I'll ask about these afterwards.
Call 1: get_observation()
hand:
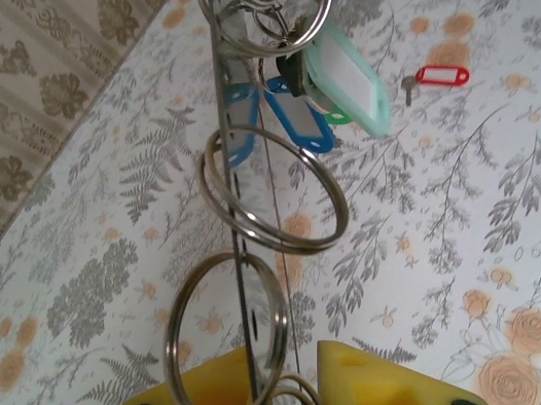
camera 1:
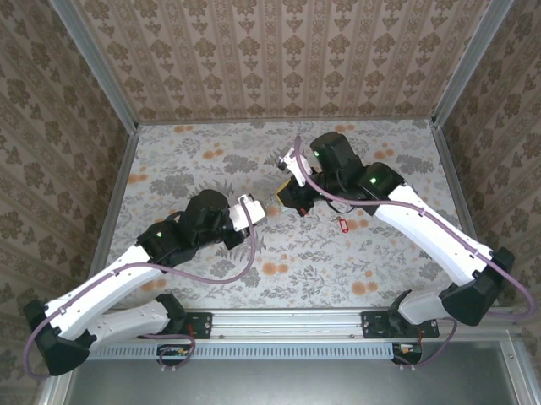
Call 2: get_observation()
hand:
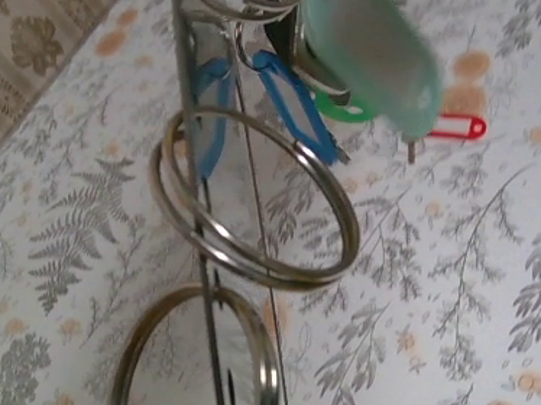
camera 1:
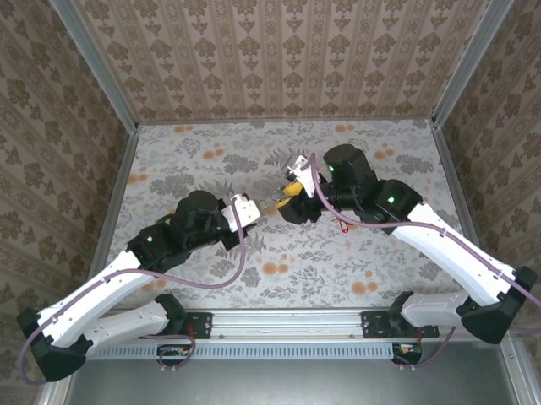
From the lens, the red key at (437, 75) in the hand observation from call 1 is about 14.7in away.
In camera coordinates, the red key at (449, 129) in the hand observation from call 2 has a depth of 16.6in.
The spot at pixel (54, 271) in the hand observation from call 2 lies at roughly 19.4in from the camera.
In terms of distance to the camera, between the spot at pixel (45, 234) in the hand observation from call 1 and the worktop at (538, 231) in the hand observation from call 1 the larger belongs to the spot at pixel (45, 234) in the hand observation from call 1.
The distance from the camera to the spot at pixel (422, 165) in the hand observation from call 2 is 16.4in.
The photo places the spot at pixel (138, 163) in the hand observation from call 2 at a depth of 20.8in.
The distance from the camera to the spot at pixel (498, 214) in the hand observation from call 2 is 14.7in.
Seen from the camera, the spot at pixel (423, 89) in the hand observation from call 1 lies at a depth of 14.8in.
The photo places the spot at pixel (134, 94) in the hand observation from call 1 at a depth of 22.2in.
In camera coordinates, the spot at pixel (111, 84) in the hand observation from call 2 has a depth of 23.9in.
